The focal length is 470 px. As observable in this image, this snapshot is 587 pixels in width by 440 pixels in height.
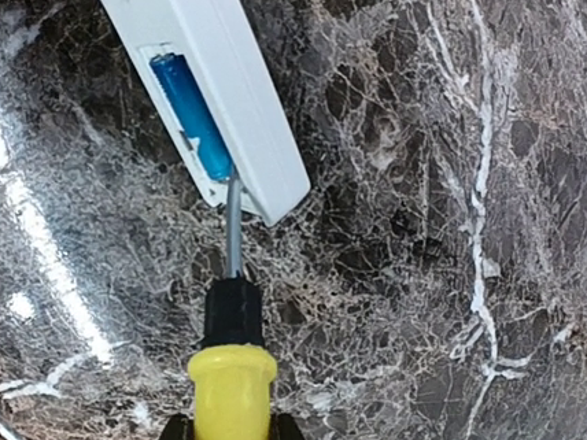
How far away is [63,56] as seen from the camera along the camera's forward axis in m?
0.143

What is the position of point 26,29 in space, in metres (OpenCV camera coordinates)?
(-0.093, -0.068, 0.138)

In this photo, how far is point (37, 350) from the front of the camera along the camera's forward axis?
0.563 feet

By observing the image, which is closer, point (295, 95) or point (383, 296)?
point (295, 95)

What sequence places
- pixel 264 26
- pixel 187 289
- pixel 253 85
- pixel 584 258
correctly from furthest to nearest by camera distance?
1. pixel 584 258
2. pixel 187 289
3. pixel 264 26
4. pixel 253 85

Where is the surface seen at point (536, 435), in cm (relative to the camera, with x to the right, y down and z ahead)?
(15.3, 13.2, 24.6)

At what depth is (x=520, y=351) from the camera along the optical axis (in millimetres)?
220

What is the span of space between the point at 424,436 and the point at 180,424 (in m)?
0.184

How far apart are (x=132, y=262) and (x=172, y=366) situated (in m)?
0.049

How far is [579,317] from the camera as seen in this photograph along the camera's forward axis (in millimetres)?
224

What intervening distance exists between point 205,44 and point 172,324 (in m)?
0.115

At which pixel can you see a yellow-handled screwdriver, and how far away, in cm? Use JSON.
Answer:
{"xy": [232, 394], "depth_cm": 8.5}

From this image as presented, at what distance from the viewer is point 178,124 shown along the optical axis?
135 millimetres

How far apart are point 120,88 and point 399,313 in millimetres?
144

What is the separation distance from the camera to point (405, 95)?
0.561 feet

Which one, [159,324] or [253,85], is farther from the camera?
[159,324]

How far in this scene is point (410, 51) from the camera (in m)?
0.167

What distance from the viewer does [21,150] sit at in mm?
149
